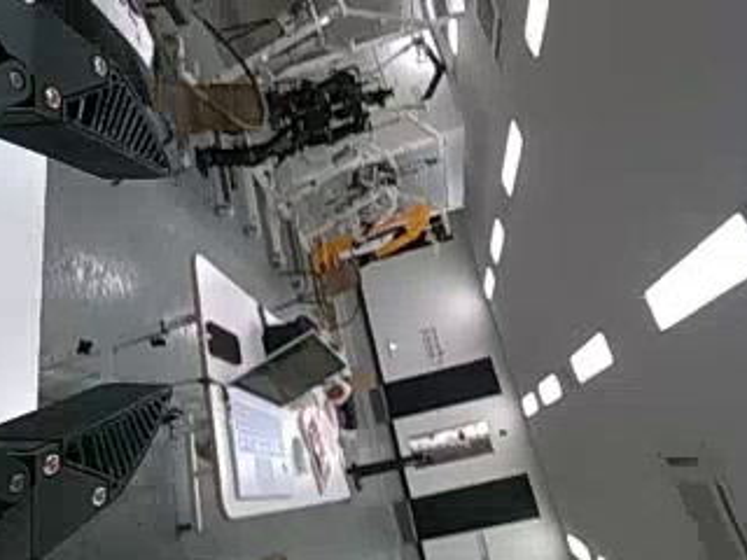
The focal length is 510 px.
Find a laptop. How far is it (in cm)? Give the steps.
Location: (262, 465)
Edges: (256, 397), (268, 499)
Apparent size = √((268 − 256)² + (499 − 397)²) = 103 px
Actual size ≈ 24.1 cm
Depth = focal length × actual size / apparent size = 510 × 24.1 / 103 = 119.3 cm
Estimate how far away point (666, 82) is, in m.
2.698
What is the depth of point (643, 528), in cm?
481.6
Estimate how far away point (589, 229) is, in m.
4.241
